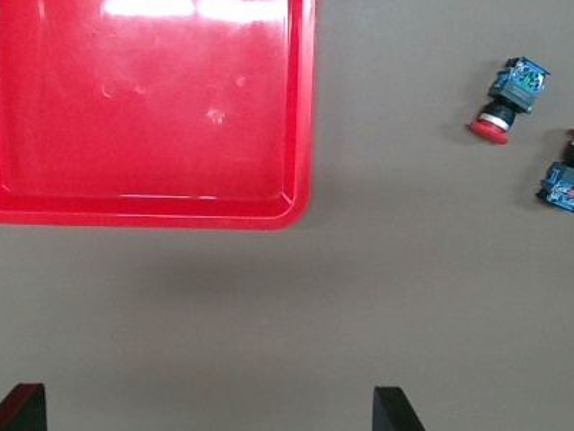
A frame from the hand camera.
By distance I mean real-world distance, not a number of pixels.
<question>Please estimate how far pixel (90, 6) lies from pixel (498, 229).</question>
<answer>18.3 in.</answer>
<question>What distance is pixel (474, 232) from the camera at?</question>
<answer>23.2 in.</answer>
<question>What's the depth of pixel (22, 49) in this frame?</question>
<answer>20.1 in.</answer>
<question>Does pixel (90, 6) lie farther from the camera than pixel (498, 229)?</question>
<answer>No.</answer>
<question>What depth would a depth sensor at the camera report for pixel (186, 307)?</question>
<answer>23.1 in.</answer>
